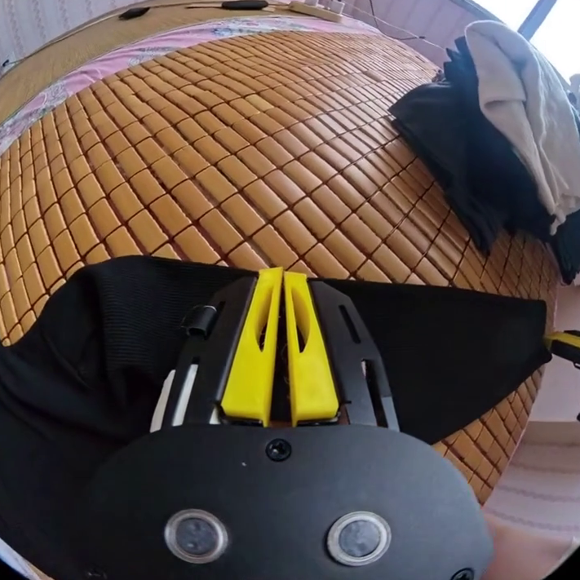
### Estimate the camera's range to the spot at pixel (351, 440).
5.1 cm.

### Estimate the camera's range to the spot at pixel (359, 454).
4.8 cm.

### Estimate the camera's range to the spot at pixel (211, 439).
5.0 cm.

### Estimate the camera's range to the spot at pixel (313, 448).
5.0 cm.

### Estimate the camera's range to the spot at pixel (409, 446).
4.9 cm.

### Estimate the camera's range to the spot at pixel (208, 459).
4.6 cm.

